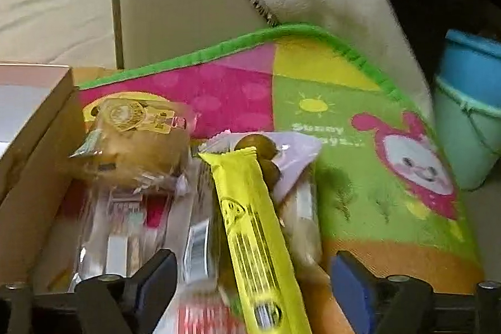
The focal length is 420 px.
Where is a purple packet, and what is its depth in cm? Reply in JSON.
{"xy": [291, 152], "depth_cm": 24.7}
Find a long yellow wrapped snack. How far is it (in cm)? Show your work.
Location: (263, 247)
Edge pixels: (232, 272), (289, 255)
Apparent size = sqrt((289 - 232)**2 + (272 - 255)**2) = 59 px
True size ~ 2.6 cm
Distance = focal length * true size / apparent size = 420 * 2.6 / 59 = 18.5 cm
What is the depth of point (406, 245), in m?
0.237
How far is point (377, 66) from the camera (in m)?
0.381
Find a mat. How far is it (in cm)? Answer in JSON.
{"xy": [392, 141], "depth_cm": 32.6}
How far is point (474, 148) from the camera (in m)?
1.012
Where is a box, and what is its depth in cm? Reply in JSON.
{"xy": [23, 168], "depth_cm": 18.9}
